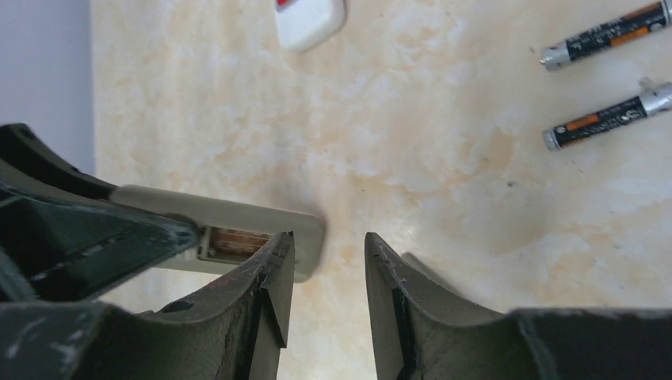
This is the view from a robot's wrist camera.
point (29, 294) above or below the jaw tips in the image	below
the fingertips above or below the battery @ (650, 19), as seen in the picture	below
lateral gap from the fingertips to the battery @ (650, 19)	11.7 centimeters to the right
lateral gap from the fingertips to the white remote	1.3 centimeters to the left
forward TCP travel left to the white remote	14.9 centimeters
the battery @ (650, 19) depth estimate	12.2 centimeters
